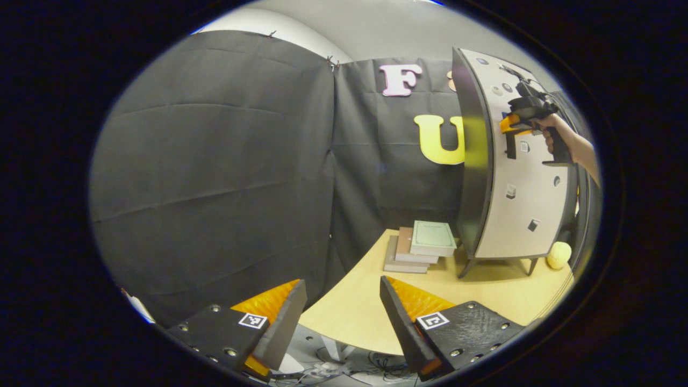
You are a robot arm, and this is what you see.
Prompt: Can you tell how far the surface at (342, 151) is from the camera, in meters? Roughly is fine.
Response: 1.02 meters.

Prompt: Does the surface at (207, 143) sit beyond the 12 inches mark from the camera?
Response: Yes.

